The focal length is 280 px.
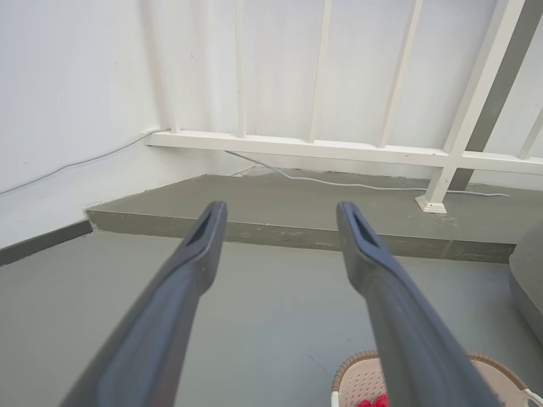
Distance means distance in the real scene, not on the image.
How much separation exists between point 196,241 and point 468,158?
878 mm

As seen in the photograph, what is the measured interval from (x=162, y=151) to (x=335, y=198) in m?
0.552

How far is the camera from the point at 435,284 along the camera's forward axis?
2.301 feet

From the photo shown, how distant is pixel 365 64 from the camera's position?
2.814 feet

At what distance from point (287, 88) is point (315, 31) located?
0.189m

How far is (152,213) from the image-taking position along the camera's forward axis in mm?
770

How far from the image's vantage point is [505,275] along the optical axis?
0.731 metres

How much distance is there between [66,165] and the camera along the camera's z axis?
26.70 inches

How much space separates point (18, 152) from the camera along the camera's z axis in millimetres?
602

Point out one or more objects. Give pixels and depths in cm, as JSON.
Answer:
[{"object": "white wall", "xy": [12, 102], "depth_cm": 54.9}]

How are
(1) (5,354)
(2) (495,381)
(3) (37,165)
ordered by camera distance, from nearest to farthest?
(2) (495,381) < (1) (5,354) < (3) (37,165)

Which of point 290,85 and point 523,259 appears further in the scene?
point 290,85

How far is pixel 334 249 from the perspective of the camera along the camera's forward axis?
781mm

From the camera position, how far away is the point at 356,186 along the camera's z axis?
0.941 meters

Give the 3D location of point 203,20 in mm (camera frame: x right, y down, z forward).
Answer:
(-180, -493, 713)

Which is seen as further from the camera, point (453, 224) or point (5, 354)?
point (453, 224)

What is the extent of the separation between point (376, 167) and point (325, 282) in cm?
52.4

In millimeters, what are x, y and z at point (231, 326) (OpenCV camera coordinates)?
(-85, 262, 592)
